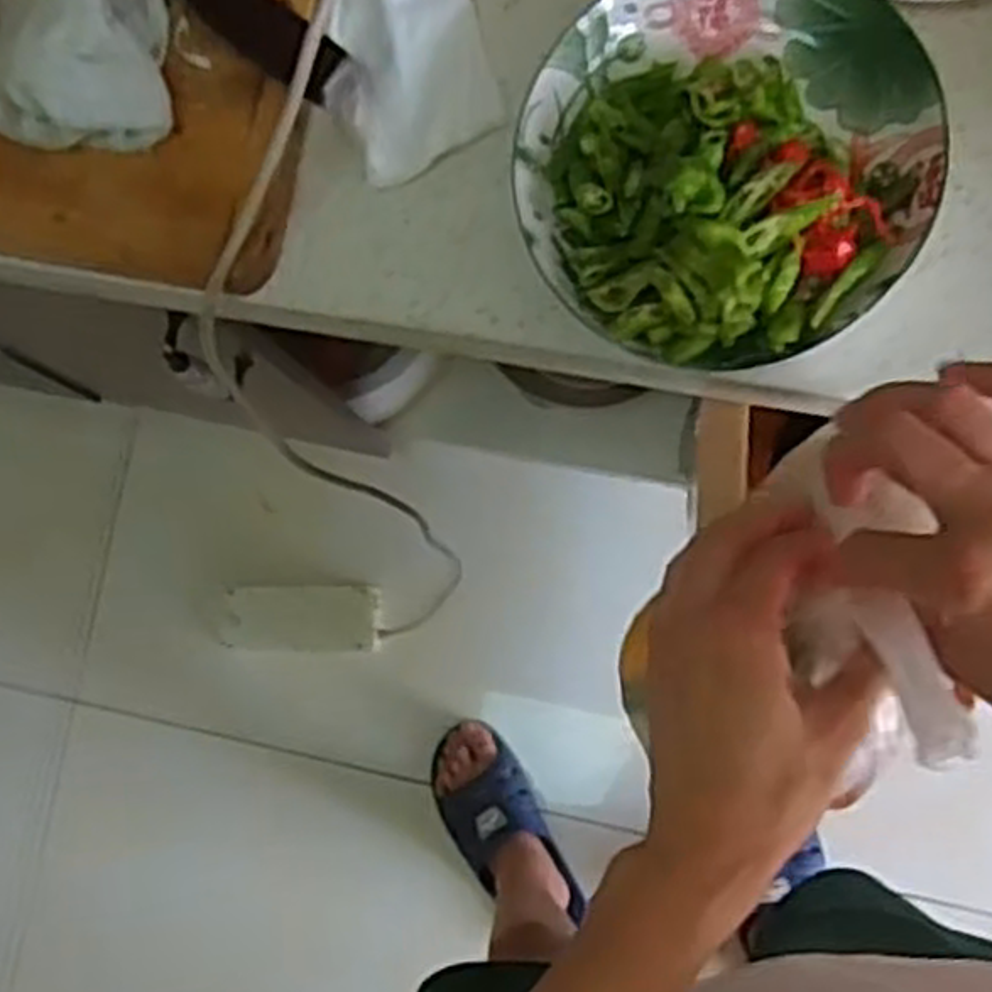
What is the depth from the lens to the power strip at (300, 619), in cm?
141.9
